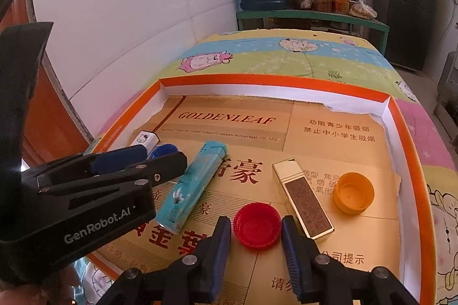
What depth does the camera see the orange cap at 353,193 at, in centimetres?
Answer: About 13.4cm
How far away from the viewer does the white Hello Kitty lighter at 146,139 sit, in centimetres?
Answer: About 18.0cm
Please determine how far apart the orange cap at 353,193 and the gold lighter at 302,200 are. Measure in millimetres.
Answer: About 44mm
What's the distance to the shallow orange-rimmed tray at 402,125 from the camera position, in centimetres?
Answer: About 14.7cm
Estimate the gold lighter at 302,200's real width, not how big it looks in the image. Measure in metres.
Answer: About 0.017m
